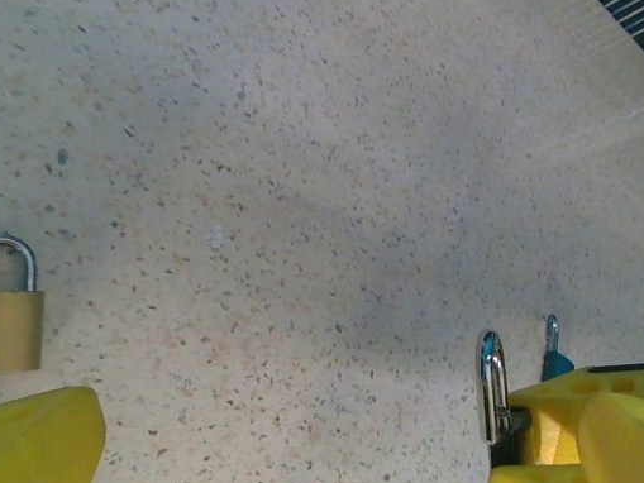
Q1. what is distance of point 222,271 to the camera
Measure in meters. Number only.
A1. 0.204

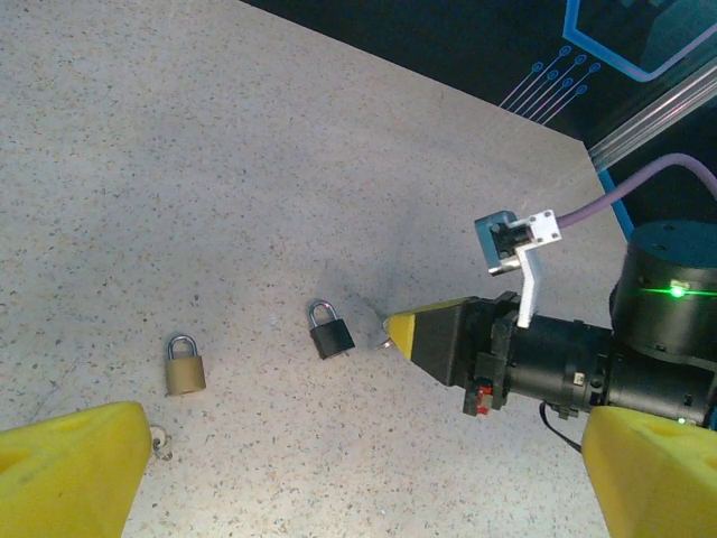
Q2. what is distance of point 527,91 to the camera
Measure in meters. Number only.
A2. 0.728

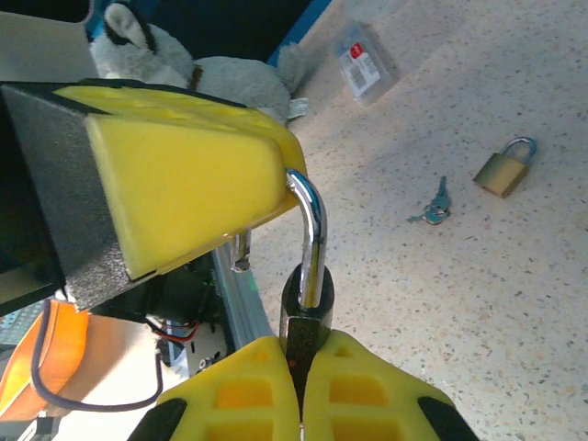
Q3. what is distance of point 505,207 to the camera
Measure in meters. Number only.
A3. 0.238

